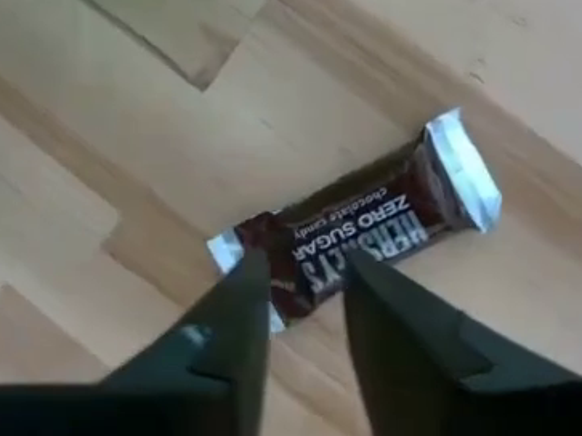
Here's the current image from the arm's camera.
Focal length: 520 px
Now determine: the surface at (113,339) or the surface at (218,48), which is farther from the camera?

the surface at (113,339)

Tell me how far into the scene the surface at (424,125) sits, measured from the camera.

0.137 metres

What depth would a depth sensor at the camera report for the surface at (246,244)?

0.146 metres

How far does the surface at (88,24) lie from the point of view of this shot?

0.147 metres

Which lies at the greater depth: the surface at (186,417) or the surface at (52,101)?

the surface at (52,101)

